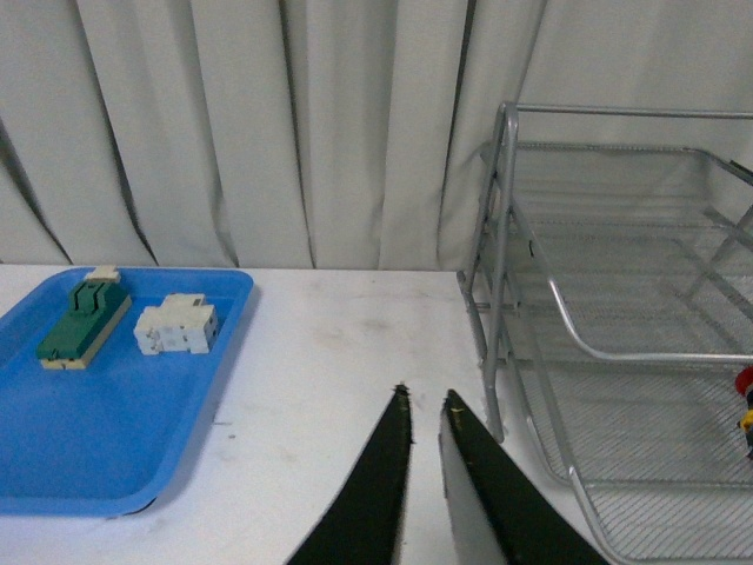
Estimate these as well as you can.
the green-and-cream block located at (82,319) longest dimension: 128 millimeters.
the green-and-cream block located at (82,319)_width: 54 millimeters.
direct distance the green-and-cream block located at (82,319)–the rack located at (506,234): 457 millimeters.
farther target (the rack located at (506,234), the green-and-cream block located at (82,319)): The green-and-cream block.
